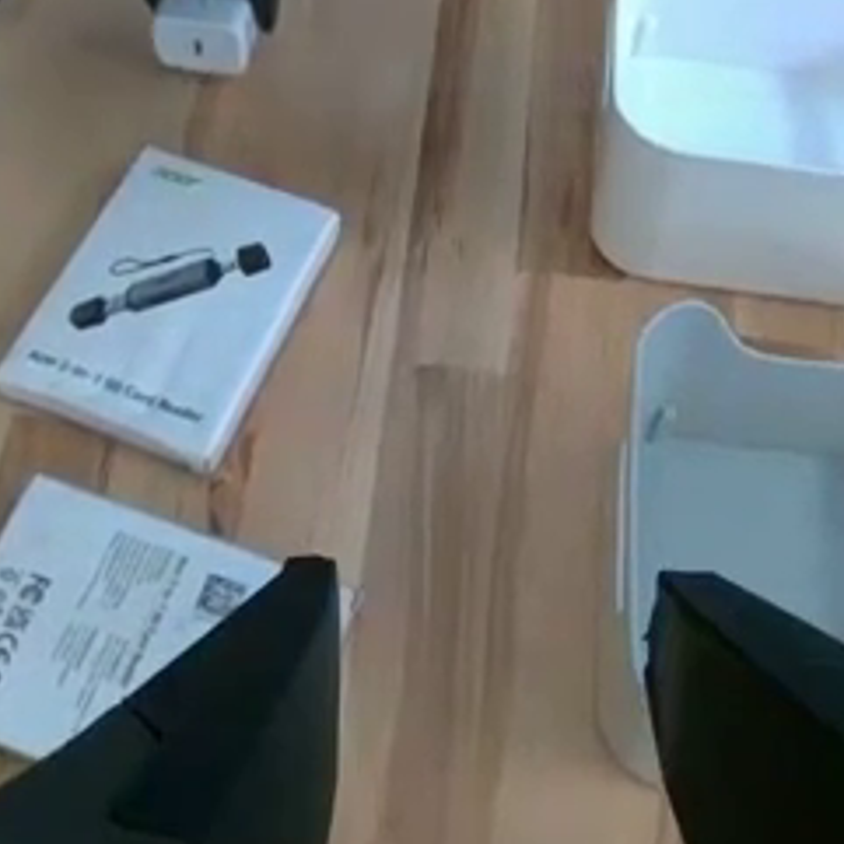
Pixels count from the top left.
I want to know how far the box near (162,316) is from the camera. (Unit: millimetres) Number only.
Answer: 409
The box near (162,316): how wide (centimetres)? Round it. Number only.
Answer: 9
